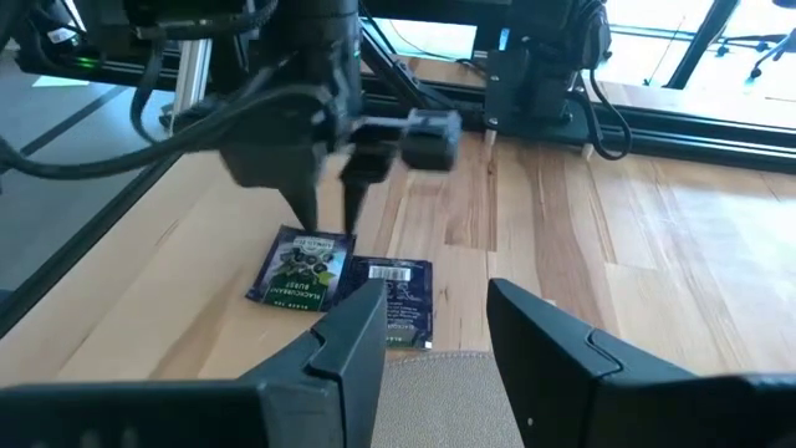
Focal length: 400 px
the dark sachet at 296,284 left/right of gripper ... Left.
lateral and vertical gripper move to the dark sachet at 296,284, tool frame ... Left: 9.0 centimetres and down: 8.8 centimetres.
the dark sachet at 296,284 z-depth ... 29.4 centimetres.
